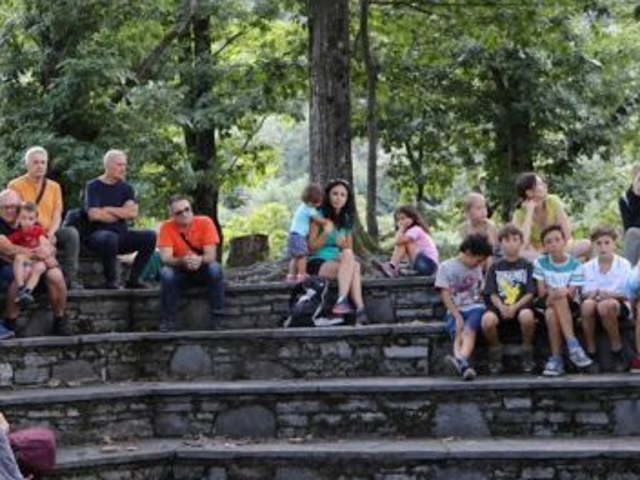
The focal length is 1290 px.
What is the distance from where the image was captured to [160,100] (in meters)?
16.4

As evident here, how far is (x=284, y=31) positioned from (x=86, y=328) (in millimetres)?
9380

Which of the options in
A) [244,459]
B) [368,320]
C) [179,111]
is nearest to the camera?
[244,459]

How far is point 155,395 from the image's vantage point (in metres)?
9.67

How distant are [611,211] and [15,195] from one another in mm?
17435

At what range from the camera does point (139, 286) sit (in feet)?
38.9

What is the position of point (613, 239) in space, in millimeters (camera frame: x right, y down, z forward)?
(2099, -9, 9513)

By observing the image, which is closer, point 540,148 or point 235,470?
point 235,470

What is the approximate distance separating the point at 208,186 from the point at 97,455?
10569 mm

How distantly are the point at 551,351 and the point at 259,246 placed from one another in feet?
21.2

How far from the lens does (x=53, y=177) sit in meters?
15.8

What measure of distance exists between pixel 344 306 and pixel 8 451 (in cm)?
364

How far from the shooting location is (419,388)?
929 cm

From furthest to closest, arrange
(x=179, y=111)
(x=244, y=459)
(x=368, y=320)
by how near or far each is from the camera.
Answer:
1. (x=179, y=111)
2. (x=368, y=320)
3. (x=244, y=459)

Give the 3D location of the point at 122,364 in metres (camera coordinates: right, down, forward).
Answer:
(-1.63, 1.03, 10.55)

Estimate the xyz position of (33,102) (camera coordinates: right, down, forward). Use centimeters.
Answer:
(-356, -171, 1569)

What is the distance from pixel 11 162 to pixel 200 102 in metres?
3.44

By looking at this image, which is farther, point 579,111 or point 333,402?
point 579,111

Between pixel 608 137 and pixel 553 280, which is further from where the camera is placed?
pixel 608 137

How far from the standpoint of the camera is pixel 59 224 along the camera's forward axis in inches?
451

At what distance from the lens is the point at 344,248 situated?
10.9 meters

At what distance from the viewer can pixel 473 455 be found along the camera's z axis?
8354 mm

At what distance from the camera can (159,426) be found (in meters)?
9.73
